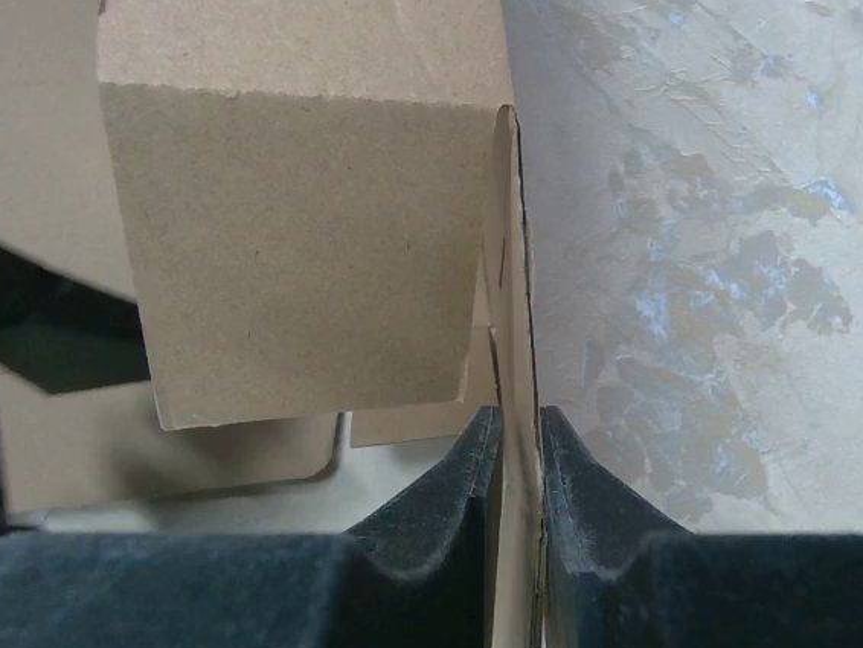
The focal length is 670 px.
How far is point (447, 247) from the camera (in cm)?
11.9
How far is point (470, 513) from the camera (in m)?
0.087
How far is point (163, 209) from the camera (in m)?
0.102
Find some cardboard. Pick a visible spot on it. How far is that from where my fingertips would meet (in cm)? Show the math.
Where the fingertips would meet: pixel (517, 418), depth ~ 15.0 cm
Cardboard: pixel (308, 92), depth ~ 9.9 cm
Forward = object depth - fingertip depth = 9.9 - 15.0 = -5.1 cm
Right of the fingertips ~ -3.1 cm
Down from the fingertips ~ -5.4 cm
Straight-line distance = sqrt(forward**2 + right**2 + down**2) = sqrt((-5.1)**2 + (-3.1)**2 + (-5.4)**2) = 8.0 cm
